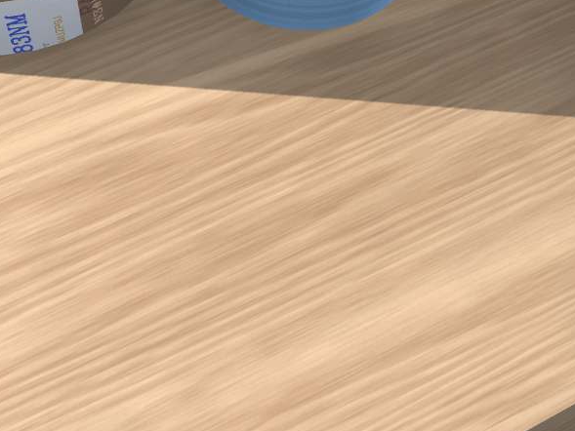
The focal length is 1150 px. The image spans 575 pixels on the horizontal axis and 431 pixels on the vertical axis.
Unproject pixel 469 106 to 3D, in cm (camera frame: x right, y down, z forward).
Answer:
(4.3, -2.6, 27.6)

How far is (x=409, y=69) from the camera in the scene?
0.281m

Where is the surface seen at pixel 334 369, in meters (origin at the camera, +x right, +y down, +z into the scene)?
(0.010, 0.032, 0.239)

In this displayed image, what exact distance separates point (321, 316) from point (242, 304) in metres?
0.017

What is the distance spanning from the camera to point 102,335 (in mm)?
241

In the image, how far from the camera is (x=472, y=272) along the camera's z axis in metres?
0.253

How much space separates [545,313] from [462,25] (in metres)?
0.081

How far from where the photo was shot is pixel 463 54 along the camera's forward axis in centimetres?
28.4

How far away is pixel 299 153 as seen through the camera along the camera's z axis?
0.267m

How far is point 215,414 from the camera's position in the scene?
233 millimetres

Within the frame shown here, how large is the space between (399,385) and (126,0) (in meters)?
0.115

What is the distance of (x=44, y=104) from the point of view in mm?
271

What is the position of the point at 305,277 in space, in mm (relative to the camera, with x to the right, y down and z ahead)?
(4, 13, 250)

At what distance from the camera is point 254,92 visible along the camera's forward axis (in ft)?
0.904

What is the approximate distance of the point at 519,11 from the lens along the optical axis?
29.2cm
